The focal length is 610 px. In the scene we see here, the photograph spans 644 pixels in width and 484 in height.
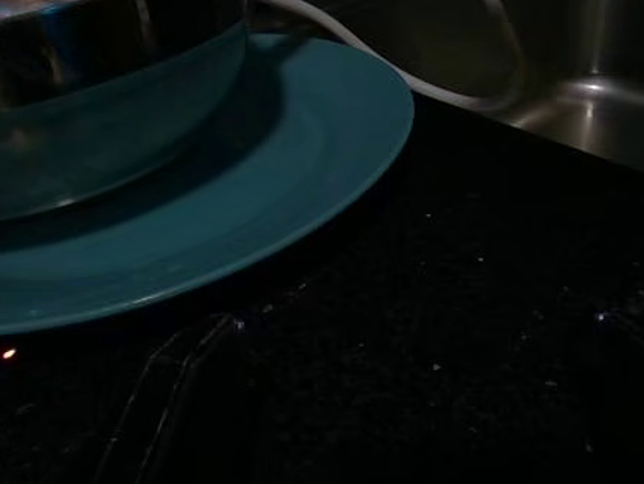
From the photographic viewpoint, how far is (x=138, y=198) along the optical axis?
0.20 metres

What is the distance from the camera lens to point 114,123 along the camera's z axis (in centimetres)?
18.1

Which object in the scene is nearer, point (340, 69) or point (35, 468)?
point (35, 468)

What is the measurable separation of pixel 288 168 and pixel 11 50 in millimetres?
85

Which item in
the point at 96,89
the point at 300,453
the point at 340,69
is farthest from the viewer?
the point at 340,69

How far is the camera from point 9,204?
18.6 centimetres

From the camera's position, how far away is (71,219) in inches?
7.80

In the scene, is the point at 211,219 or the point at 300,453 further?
the point at 211,219

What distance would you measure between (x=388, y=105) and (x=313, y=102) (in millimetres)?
35

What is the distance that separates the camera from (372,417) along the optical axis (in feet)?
0.39

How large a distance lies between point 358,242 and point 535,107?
0.53 meters

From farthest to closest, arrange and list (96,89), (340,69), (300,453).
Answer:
(340,69) → (96,89) → (300,453)

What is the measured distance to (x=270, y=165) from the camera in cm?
20.7

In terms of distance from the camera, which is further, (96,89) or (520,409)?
(96,89)

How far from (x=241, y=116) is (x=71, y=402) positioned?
0.467 feet

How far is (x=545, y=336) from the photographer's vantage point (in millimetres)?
129

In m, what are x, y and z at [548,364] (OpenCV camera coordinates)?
(0.047, 0.025, 0.123)

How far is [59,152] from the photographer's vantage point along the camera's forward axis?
177 mm

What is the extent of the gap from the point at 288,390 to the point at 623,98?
61.9cm

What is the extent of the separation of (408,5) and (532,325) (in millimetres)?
444

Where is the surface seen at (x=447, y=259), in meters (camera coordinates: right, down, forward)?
(0.032, 0.005, 0.155)

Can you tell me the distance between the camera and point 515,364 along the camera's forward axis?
12.4 centimetres

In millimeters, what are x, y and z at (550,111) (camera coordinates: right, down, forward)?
(243, -139, 629)
